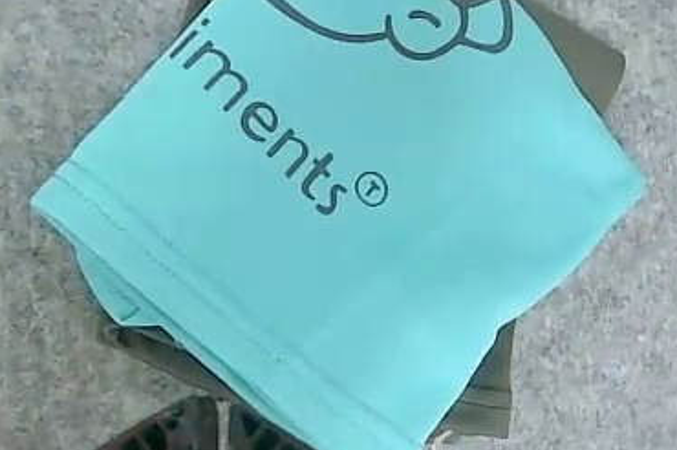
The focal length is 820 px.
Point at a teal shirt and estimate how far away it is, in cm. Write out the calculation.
Location: (354, 160)
Edges: (181, 33), (520, 315)
Span in pixels = √((520 − 181)² + (315 − 33)²) = 441 px
Physical span ≈ 14.2 cm
Depth = focal length × physical span ÷ span in pixels = 820 × 14.2 ÷ 441 = 26.4 cm
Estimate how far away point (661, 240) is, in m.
0.35
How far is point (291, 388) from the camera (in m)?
0.25
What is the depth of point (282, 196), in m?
0.26
